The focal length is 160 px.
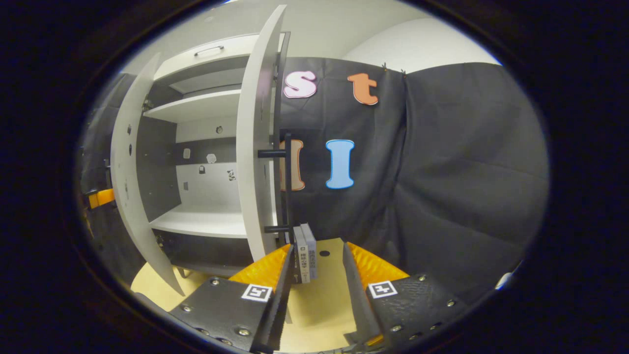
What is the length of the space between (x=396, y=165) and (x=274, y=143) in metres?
0.86

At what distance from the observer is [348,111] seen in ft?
2.83

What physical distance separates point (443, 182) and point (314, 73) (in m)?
1.05

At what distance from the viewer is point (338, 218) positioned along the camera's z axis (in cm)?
100.2

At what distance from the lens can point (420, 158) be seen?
783 millimetres

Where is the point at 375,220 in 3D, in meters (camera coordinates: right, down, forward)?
(0.452, 0.327, 1.070)

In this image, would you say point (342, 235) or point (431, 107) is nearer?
point (431, 107)

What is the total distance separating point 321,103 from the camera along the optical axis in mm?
837

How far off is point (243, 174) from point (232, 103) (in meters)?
0.45

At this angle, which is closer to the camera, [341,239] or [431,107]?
[431,107]

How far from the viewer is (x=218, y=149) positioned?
59.5 centimetres

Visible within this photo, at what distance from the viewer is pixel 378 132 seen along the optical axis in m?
0.90

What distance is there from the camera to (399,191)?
955 millimetres

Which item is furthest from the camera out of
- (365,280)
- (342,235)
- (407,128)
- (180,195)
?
(342,235)

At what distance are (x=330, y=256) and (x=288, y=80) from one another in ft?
3.96

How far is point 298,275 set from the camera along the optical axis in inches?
22.33

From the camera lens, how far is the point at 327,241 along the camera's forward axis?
98.2cm

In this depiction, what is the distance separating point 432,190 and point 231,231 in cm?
97.9

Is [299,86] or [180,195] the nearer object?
[180,195]

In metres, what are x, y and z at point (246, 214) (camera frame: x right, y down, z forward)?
(-0.070, 0.039, 0.149)

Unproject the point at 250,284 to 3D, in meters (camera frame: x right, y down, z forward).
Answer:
(-0.037, 0.068, 0.067)

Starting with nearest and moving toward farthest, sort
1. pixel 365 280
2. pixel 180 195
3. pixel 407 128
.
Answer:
pixel 365 280
pixel 180 195
pixel 407 128

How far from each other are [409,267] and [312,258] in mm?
796
